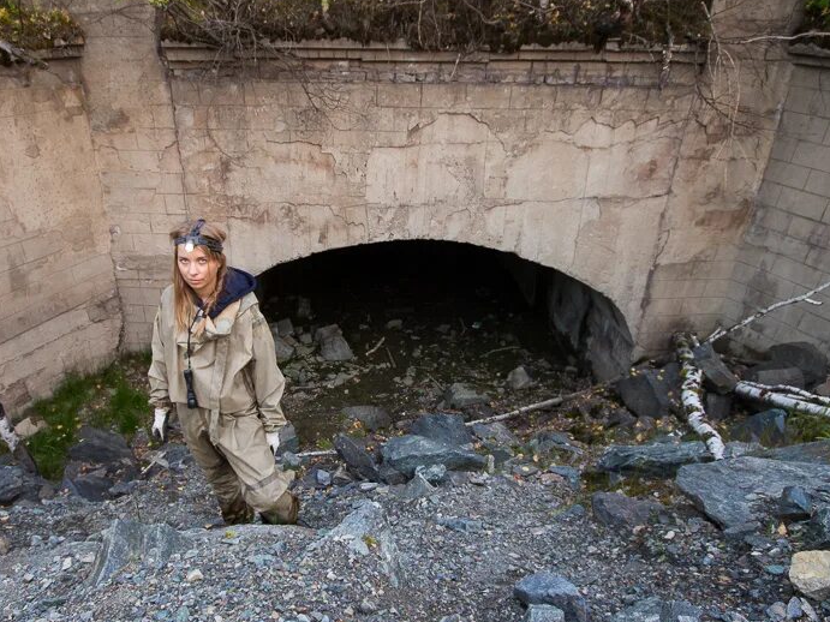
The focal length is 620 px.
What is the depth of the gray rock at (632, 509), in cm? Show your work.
Endpoints: (591, 496), (664, 512)
Physical size: about 41.8 cm
Size in the image = sqrt((664 - 591)^2 + (512 - 496)^2) = 75 px
Depth = focal length * physical size / size in the image = 620 * 41.8 / 75 = 345.5 cm
